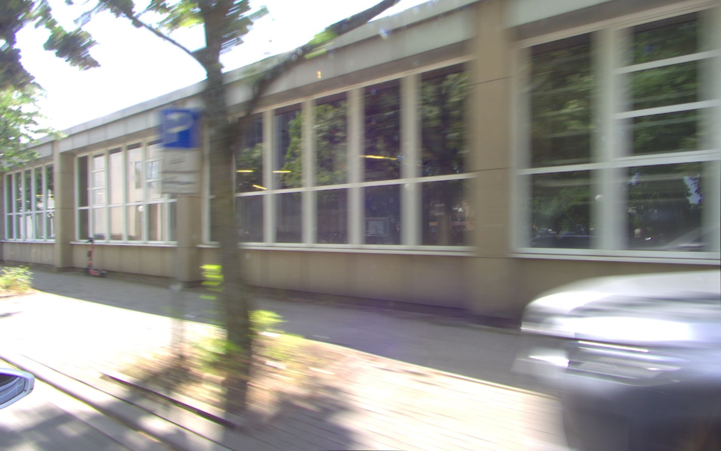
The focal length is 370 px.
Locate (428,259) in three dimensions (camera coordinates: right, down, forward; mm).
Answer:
(1142, 448, 6246)

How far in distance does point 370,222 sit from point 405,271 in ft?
6.99

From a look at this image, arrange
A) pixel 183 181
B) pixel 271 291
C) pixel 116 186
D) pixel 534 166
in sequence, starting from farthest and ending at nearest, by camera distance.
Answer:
pixel 116 186
pixel 271 291
pixel 534 166
pixel 183 181

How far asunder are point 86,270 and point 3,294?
3929 millimetres

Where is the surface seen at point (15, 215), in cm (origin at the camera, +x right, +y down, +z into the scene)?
(-1592, -75, 1699)

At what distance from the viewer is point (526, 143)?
5.56 metres

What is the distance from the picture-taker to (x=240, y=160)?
394cm

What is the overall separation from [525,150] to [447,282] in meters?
2.31

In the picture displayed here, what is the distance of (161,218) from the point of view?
36.3ft

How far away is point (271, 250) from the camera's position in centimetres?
820

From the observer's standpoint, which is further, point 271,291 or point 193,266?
point 193,266

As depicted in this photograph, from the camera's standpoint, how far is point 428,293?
625 cm

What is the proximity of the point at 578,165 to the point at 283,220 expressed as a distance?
574 cm

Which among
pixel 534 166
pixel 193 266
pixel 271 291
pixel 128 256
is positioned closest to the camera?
pixel 534 166

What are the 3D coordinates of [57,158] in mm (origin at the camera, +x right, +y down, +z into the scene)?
(-11134, -2600, 13537)

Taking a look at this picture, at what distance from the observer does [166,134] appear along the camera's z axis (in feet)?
12.7

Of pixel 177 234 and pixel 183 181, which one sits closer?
pixel 183 181

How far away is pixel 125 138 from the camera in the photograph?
38.2 ft

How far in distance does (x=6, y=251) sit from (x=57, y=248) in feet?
22.8

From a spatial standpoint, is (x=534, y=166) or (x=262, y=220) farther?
(x=262, y=220)

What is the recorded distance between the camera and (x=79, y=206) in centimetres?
1374

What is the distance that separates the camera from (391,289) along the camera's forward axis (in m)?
6.61

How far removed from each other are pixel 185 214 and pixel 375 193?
491 centimetres
